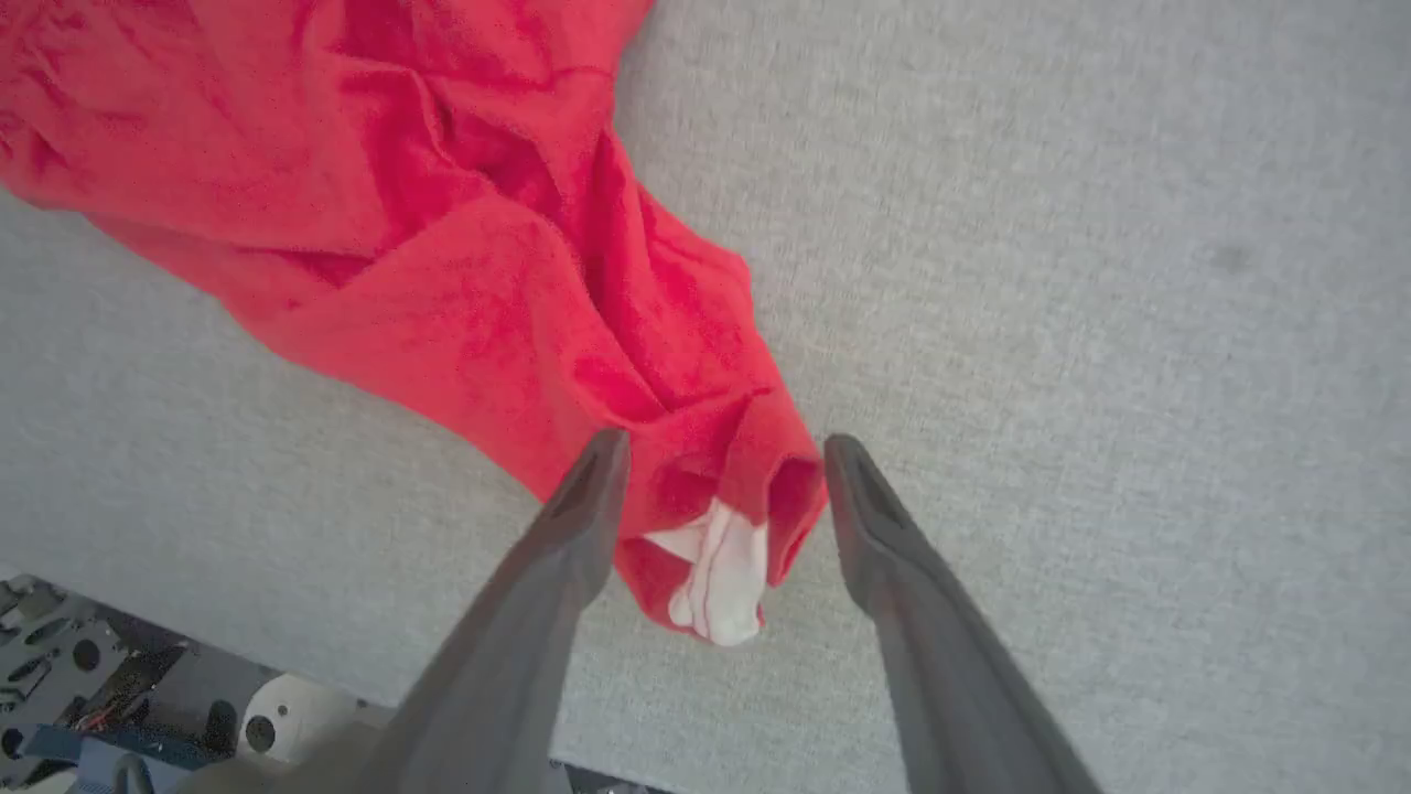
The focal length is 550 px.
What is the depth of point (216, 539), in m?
0.17
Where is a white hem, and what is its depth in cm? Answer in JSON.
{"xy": [717, 573], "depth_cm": 13.5}
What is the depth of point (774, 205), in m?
0.16
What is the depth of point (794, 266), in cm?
15.6
